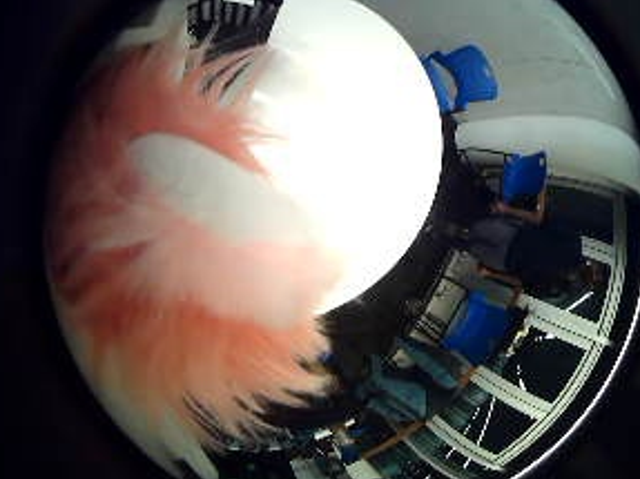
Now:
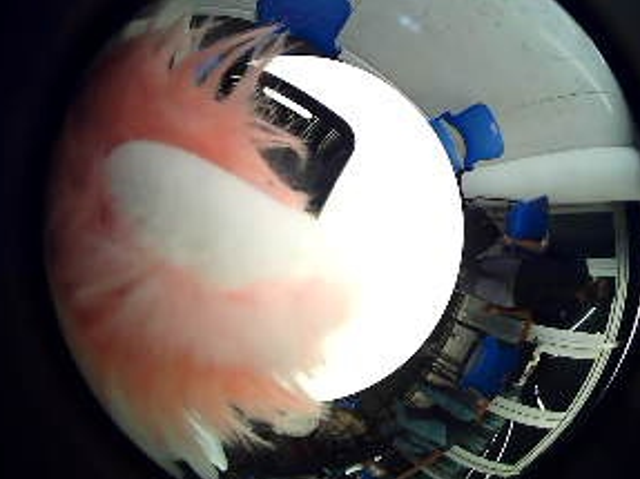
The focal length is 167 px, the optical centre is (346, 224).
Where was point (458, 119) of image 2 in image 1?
[449, 59]
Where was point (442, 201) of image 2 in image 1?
[413, 101]
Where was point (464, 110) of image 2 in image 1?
[456, 50]
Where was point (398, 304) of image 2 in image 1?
[350, 196]
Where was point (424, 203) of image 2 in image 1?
[388, 94]
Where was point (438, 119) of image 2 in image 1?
[428, 58]
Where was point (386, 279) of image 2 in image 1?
[333, 159]
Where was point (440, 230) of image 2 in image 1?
[410, 128]
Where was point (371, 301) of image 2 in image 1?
[311, 182]
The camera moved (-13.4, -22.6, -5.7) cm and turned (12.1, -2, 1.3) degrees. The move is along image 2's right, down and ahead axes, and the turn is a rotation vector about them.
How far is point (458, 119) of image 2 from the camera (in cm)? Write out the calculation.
In image 1: (449, 59)
Lens distortion: too large to triangulate
Estimated depth ≈ 102.2 cm
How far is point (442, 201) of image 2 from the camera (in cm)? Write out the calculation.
In image 1: (413, 101)
Lens distortion: too large to triangulate
Estimated depth ≈ 57.9 cm
